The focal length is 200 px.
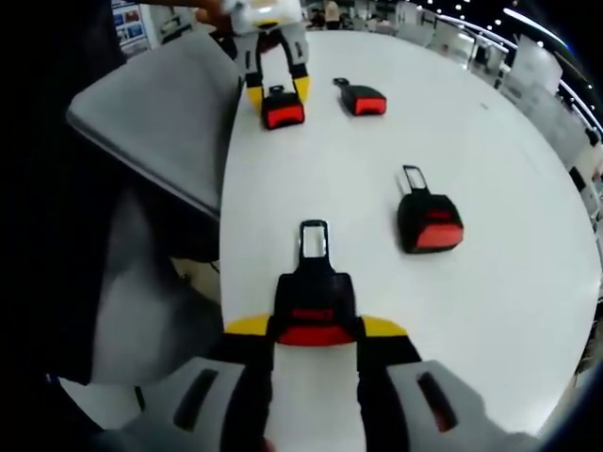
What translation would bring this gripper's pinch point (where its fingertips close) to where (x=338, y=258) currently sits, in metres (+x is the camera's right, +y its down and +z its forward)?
(0.019, -0.041, 0.021)

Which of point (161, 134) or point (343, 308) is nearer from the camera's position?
point (343, 308)

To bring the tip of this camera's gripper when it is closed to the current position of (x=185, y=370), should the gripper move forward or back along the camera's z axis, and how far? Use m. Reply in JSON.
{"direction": "back", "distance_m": 0.077}

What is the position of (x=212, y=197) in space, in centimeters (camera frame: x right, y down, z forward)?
(-9.6, -3.4, 18.3)

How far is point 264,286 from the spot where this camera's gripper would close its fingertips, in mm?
44

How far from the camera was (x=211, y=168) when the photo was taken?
202mm

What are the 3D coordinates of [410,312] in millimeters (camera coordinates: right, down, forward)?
(74, 59, 123)

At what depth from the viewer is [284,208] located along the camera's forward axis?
0.560 feet

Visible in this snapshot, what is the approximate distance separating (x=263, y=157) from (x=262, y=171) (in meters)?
0.022

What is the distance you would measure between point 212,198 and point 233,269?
0.081m

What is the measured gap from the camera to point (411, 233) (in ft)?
0.438

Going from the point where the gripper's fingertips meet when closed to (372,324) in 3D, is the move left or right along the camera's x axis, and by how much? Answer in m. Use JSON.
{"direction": "right", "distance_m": 0.030}

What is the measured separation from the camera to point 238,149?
0.217 meters

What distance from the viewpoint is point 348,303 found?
0.377 ft

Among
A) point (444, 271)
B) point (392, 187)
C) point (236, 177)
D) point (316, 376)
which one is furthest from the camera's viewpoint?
point (236, 177)

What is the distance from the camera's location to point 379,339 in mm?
79

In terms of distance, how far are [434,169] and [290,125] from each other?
0.600ft

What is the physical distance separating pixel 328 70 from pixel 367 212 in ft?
1.304

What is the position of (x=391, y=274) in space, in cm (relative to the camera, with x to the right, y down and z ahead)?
(6.2, 3.2, 13.7)

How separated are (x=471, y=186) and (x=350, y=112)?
0.184 meters

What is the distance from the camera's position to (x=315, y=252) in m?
0.150

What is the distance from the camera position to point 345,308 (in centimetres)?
11.2

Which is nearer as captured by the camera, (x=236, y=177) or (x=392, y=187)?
(x=392, y=187)

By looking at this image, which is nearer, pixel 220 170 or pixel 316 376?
pixel 316 376

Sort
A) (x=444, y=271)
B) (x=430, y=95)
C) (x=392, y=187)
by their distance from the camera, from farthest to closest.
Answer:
(x=430, y=95) > (x=392, y=187) > (x=444, y=271)

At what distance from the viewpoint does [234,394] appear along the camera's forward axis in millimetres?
43

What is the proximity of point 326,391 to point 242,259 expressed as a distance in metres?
0.118
